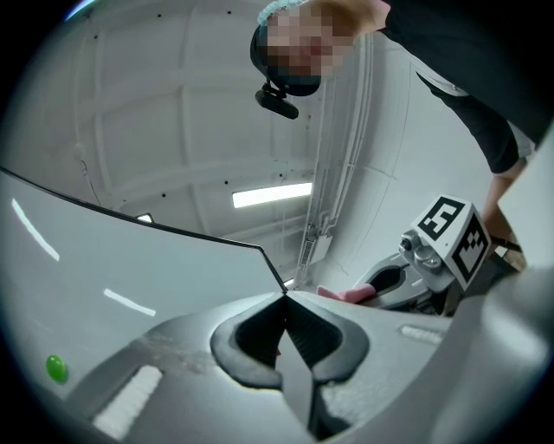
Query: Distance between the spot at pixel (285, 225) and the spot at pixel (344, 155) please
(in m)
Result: ~1.90 meters.
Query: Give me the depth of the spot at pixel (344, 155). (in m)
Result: ~2.07 meters.
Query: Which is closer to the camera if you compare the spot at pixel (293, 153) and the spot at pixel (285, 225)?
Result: The spot at pixel (293, 153).
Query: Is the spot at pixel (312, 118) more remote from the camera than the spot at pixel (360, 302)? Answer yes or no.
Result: Yes.
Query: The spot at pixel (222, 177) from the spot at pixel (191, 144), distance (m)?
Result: ~0.70 meters.
